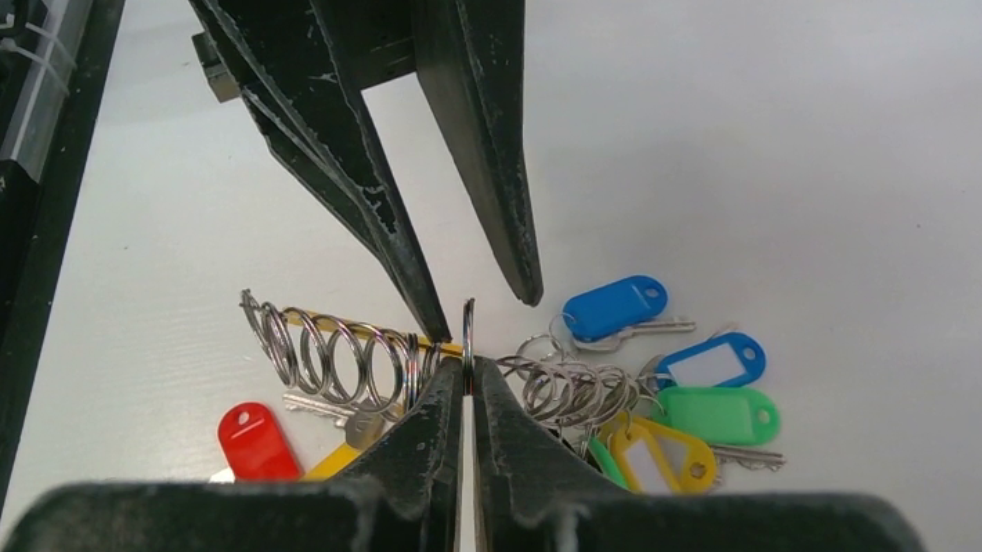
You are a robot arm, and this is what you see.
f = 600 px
1. To move the red-tagged key located at <260, 457> farther from the middle of the picture, which way would it have to go, right or left?
(1) right
(2) left
2
2. In a mirror-image copy of this picture, where would the green tag located at <728, 415> be relative to the red-tagged key located at <260, 457>: left or right?
(1) left
(2) right
1
3. Cropping slivers off the image's upper edge, which object is lost sooner, the red-tagged key located at <260, 457> or the silver key located at <671, 325>?
(1) the red-tagged key
(2) the silver key
2
